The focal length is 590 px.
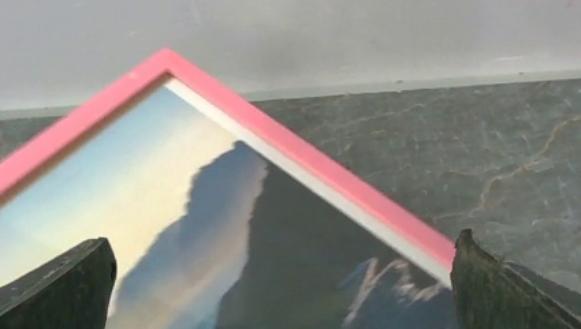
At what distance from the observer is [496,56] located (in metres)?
0.69

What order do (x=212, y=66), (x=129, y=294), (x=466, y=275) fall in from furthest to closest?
(x=212, y=66), (x=129, y=294), (x=466, y=275)

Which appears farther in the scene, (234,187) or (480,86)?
(480,86)

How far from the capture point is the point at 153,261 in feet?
1.39

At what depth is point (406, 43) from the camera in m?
0.69

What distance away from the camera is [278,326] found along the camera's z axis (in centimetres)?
41.3

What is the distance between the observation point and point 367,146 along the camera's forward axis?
672mm

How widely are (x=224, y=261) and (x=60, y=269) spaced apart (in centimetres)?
32.2

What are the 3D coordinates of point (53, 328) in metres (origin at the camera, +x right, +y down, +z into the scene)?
(-0.044, 0.031, 0.109)

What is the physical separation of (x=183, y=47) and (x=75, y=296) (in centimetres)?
66.7

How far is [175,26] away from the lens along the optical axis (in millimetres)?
734

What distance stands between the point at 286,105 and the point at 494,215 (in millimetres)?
293

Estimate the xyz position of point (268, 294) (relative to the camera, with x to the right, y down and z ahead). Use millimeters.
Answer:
(-16, 94, 426)

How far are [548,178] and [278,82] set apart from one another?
1.158 ft

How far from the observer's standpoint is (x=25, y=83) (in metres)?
0.87

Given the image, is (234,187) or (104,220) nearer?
(104,220)

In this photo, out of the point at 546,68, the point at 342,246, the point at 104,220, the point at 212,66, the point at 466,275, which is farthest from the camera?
the point at 212,66

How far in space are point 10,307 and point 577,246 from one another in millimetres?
540

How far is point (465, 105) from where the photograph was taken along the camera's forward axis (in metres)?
0.67

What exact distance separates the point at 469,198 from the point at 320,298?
23.5 centimetres

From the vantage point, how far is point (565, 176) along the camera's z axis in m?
0.58

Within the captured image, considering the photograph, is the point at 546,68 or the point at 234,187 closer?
the point at 234,187

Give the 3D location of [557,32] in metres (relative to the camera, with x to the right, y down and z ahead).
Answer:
(0.289, -0.144, 0.647)
